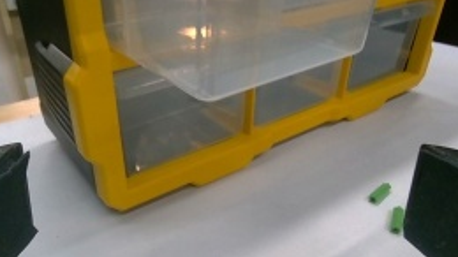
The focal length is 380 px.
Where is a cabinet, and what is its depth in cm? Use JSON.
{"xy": [94, 108], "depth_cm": 22.6}
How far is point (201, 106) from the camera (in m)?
0.292
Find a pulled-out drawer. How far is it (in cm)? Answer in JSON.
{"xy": [235, 13], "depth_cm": 16.9}
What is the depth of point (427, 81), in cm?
46.8
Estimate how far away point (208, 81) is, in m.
0.176
